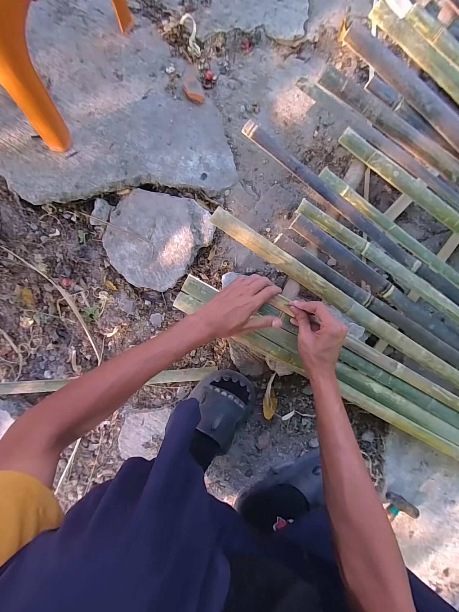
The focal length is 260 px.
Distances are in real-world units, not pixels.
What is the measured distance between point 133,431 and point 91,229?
47.2 cm

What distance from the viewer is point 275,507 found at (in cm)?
58.6

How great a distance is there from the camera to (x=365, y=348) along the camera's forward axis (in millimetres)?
516

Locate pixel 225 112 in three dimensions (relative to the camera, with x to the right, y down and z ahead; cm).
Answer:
(-0.8, -42.0, 55.5)

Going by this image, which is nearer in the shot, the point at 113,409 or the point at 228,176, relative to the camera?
the point at 113,409

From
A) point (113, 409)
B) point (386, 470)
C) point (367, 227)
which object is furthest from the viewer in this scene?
point (386, 470)

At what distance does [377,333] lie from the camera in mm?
524

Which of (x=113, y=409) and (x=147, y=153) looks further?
(x=147, y=153)

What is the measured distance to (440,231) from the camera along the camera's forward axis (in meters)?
0.578

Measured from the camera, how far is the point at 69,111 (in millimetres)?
503

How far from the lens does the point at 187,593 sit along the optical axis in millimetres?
177

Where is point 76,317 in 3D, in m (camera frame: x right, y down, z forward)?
(-0.336, 0.025, 0.564)

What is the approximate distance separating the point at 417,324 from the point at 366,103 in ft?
1.432

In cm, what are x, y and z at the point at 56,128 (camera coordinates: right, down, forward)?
(-30.6, -31.3, 45.3)

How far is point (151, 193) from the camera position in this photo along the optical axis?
537 millimetres

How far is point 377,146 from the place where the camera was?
1.595 feet

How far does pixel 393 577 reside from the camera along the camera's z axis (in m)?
0.301

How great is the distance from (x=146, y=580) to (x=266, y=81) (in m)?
0.770

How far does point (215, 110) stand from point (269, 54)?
0.162m

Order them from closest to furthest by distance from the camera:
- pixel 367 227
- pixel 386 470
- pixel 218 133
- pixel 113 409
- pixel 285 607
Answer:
pixel 285 607 < pixel 113 409 < pixel 367 227 < pixel 218 133 < pixel 386 470

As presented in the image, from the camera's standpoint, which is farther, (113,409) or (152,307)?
(152,307)

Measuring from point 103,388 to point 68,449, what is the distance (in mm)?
455

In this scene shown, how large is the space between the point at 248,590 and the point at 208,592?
0.118 metres
